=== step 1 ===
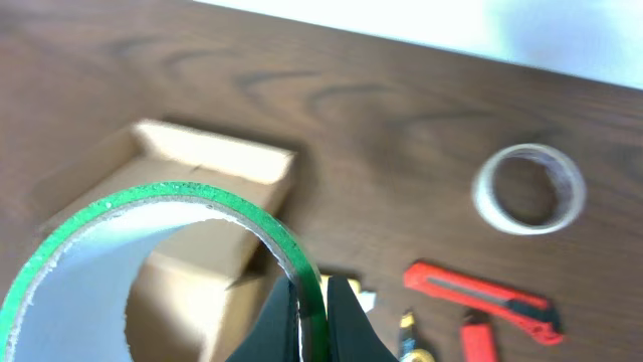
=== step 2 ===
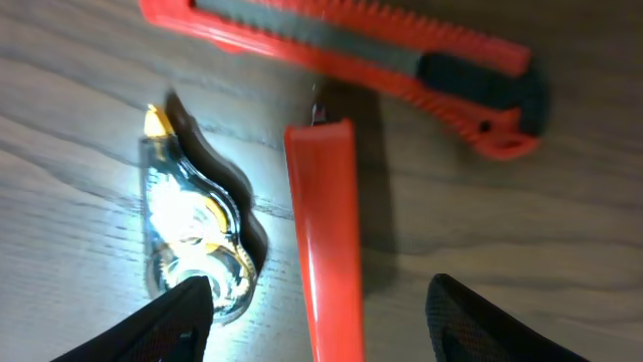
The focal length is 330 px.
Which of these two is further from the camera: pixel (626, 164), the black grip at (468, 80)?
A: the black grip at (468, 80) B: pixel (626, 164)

B

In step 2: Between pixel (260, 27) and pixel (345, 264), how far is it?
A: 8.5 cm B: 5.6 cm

A

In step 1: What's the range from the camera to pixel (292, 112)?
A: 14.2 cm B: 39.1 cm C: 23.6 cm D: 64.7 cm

B

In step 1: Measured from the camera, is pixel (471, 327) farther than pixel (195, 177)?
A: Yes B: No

B

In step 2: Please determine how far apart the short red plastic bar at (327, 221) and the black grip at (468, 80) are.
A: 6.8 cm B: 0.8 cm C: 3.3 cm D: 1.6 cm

A

